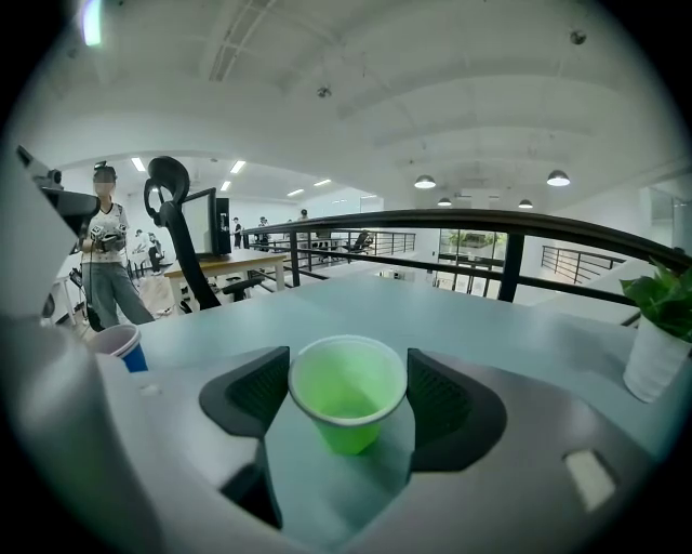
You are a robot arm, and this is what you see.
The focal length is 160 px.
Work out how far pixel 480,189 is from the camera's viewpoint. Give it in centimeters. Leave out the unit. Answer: 400.6
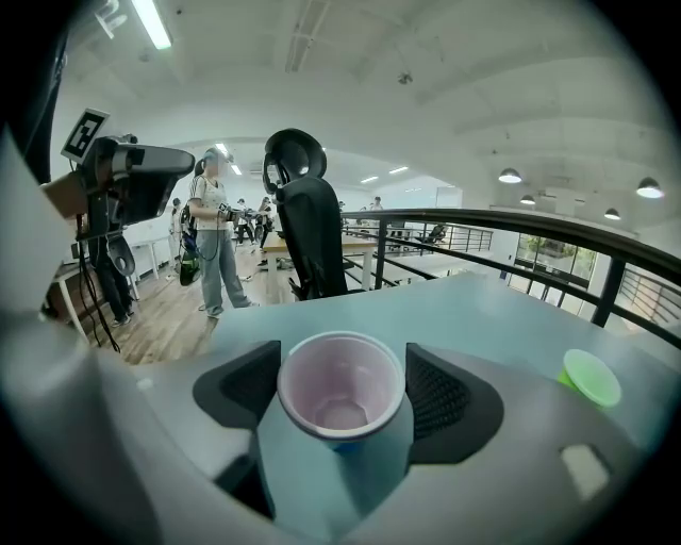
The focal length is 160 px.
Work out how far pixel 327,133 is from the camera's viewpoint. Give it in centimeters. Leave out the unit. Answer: 215.7
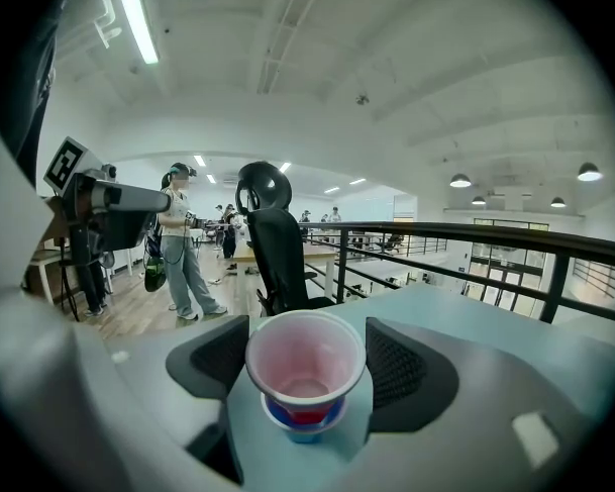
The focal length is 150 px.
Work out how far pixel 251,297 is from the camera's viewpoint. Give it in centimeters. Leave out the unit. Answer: 203.6
